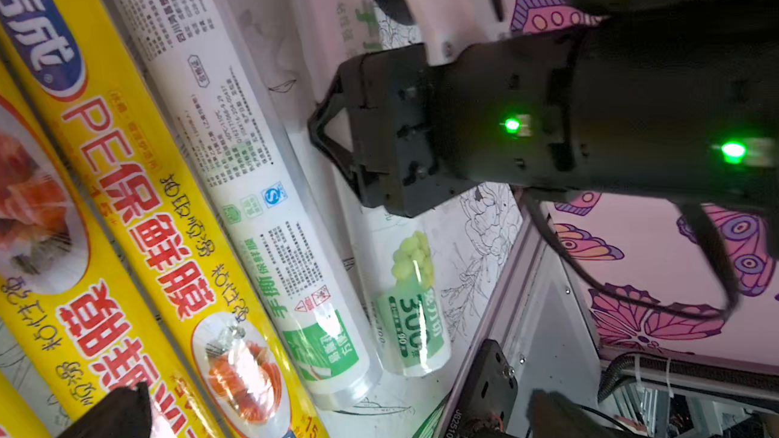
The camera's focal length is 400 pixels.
Robot, how far forward along the gripper's pointing direction is the green light located at <734, 151> from your fingertips? Give it in cm. Around 2.4 cm.
do i go right to grab the green light located at <734, 151>? Return a boolean. True
